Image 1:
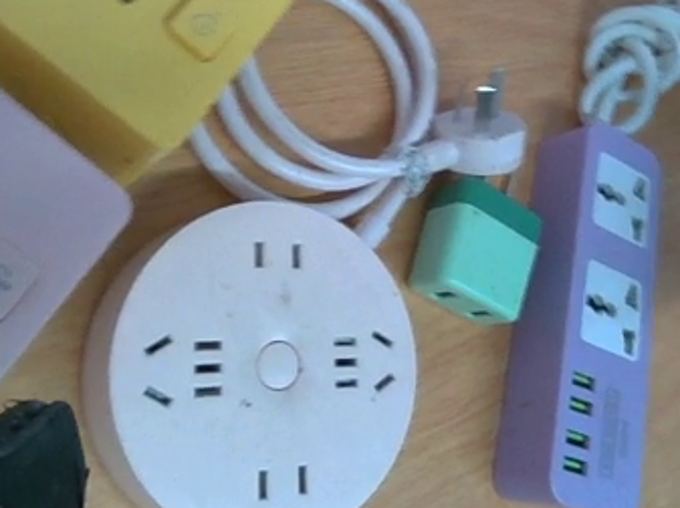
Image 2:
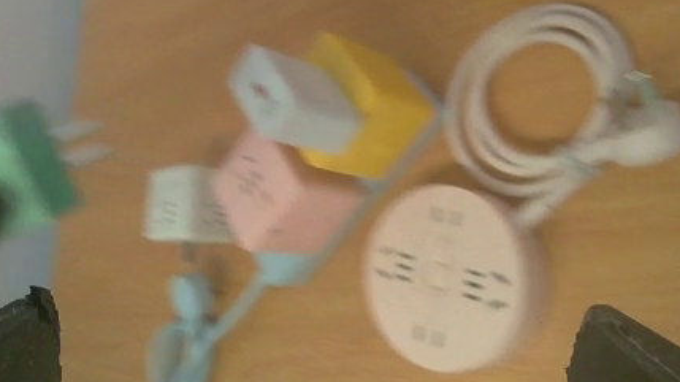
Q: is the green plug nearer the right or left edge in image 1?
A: Right.
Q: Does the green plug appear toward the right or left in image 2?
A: Left.
